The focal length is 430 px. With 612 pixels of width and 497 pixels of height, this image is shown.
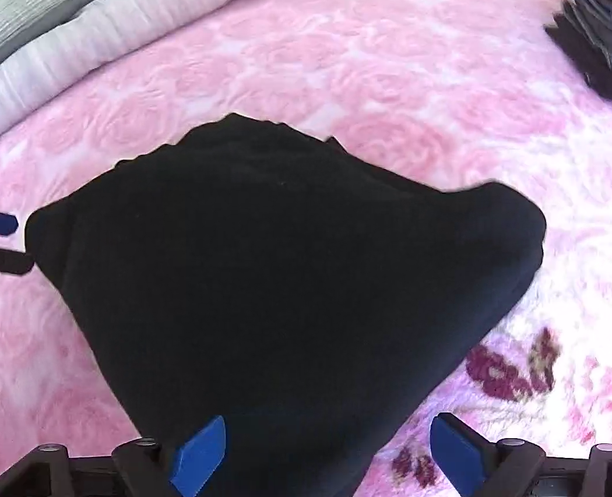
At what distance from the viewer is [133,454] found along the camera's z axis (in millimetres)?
79

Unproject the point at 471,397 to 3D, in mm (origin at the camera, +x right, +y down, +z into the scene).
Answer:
(106, 93, 248)

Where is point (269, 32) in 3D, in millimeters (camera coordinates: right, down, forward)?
(-58, -341, 611)

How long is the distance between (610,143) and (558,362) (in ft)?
0.910

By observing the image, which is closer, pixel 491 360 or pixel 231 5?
pixel 491 360

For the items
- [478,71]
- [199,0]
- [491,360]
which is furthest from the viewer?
[199,0]

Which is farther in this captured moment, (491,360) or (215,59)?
(215,59)

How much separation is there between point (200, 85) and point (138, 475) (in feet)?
1.795

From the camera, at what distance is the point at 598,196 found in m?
0.327

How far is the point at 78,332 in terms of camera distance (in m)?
0.318

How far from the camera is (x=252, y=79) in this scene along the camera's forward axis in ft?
1.720

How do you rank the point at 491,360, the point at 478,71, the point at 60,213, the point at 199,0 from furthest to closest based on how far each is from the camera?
the point at 199,0, the point at 478,71, the point at 60,213, the point at 491,360

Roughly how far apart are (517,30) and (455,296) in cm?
56.1

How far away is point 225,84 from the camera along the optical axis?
0.527 m

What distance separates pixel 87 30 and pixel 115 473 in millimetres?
737

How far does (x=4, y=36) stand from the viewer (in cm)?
56.1

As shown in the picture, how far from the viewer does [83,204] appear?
13.20 inches

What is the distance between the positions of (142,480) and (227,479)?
0.116 meters

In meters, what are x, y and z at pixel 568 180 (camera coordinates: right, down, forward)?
(0.240, -0.071, 0.343)

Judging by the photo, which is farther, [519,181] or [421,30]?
[421,30]

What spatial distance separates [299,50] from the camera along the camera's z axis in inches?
21.94

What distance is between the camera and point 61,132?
1.793 ft

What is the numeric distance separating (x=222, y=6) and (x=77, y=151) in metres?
0.416
